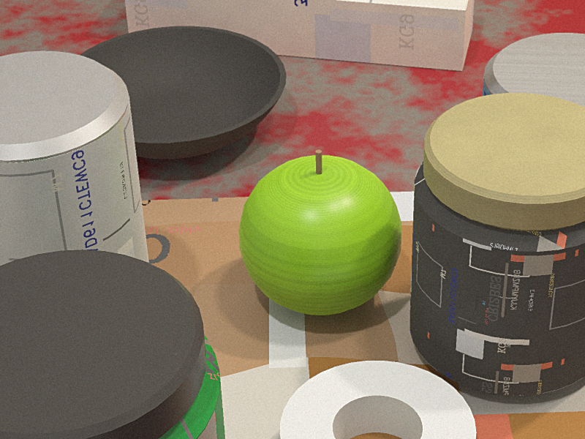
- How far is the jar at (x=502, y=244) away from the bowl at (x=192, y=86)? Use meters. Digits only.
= 0.275
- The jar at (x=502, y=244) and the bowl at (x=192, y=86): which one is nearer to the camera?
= jar
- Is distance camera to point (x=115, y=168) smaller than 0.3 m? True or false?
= false
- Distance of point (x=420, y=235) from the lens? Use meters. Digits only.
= 0.479
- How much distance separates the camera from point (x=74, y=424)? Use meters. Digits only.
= 0.323
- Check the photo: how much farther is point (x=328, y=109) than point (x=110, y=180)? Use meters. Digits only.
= 0.199
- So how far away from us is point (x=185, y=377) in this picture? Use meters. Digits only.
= 0.339
